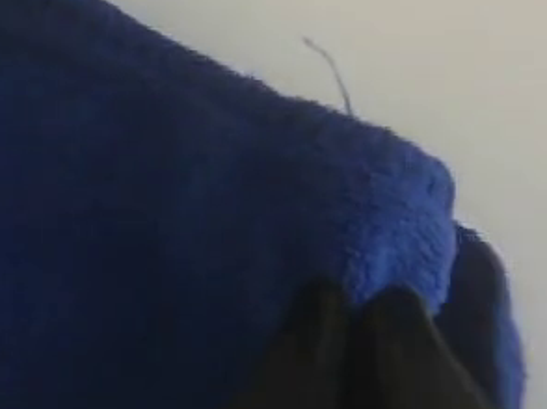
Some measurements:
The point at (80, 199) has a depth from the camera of 155 mm.
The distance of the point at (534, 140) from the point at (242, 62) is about 58 mm.
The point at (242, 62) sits 171 mm from the camera.
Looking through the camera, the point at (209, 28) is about 172 mm away.
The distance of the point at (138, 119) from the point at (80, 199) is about 16 mm.
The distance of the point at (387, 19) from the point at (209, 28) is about 34 mm.
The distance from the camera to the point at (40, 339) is 152 mm.
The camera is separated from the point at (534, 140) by 172 mm.
